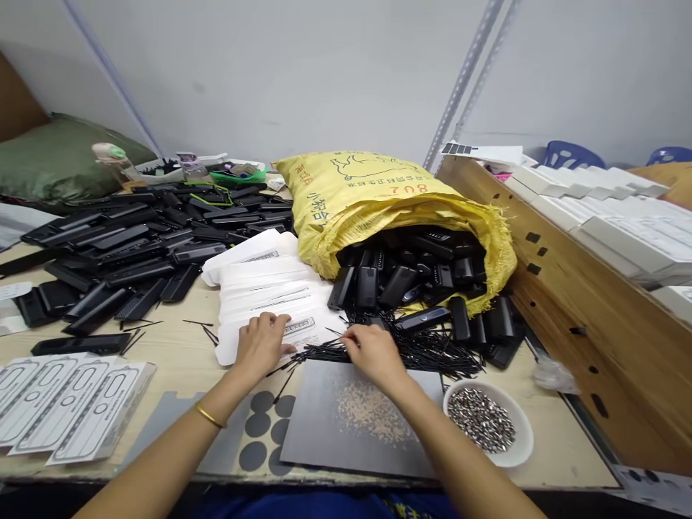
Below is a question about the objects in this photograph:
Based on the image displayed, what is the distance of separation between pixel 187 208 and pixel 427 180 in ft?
2.45

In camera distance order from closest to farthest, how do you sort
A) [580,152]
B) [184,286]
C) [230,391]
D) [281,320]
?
1. [230,391]
2. [281,320]
3. [184,286]
4. [580,152]

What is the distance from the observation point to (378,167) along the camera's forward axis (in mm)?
634

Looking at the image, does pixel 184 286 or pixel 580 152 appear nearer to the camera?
pixel 184 286

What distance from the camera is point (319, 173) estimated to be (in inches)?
25.89

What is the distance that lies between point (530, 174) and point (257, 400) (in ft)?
2.64

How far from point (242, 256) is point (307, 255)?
158 millimetres

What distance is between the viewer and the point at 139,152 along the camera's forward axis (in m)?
1.12

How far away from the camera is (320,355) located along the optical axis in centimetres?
41.0

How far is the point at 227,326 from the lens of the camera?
16.27 inches

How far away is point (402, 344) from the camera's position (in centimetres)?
43.2

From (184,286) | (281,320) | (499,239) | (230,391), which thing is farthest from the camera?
(184,286)

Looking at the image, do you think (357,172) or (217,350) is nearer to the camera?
(217,350)

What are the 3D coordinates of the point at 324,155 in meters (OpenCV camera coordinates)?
(-0.069, -0.439, 0.712)

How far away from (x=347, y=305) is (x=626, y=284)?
0.44 meters

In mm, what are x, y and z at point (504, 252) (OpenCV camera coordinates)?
(318, -18, 457)

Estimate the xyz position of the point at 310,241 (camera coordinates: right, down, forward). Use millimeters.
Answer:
(-82, -54, 513)

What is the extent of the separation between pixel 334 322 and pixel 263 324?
0.14m

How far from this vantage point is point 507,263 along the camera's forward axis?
47.3 centimetres

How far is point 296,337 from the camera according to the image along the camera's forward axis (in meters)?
0.43

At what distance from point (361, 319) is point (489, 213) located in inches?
14.80

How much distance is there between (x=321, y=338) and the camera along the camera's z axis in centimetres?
43.6

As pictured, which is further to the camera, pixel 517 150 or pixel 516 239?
pixel 517 150
